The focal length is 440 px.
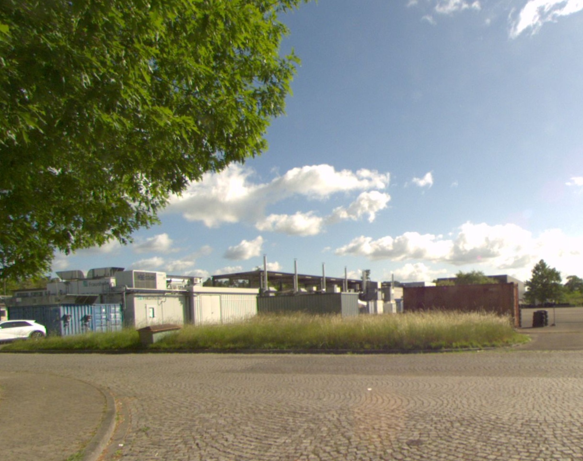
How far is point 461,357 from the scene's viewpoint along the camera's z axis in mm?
12376

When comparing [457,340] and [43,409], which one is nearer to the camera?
[43,409]

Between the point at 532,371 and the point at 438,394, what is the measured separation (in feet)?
10.6

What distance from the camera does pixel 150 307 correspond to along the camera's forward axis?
144 feet

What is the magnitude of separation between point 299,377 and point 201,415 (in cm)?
358

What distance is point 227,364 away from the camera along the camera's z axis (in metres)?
14.5

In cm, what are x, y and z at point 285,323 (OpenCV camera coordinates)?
(-15, 420, 2025)

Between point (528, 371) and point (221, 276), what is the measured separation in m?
59.5

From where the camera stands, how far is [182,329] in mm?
24003

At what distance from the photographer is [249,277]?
6585 cm

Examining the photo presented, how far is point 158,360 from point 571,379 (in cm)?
1448

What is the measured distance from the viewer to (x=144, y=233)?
8322mm

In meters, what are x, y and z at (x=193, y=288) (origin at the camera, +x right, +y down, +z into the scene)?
(-8.98, 5.98, 47.34)

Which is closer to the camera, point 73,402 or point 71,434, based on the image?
point 71,434

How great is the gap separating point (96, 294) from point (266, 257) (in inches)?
863

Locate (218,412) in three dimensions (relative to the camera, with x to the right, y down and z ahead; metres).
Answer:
(-1.22, 3.15, 7.78)

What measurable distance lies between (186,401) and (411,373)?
4.94m

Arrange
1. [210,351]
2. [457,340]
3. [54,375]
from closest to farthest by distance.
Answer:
[457,340], [54,375], [210,351]

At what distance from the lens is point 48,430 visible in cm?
713

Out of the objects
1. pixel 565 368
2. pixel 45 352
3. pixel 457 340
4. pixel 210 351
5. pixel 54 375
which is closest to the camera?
pixel 565 368

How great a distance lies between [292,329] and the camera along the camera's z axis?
63.7 feet

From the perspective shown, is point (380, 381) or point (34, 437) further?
point (380, 381)

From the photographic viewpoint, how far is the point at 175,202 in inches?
289
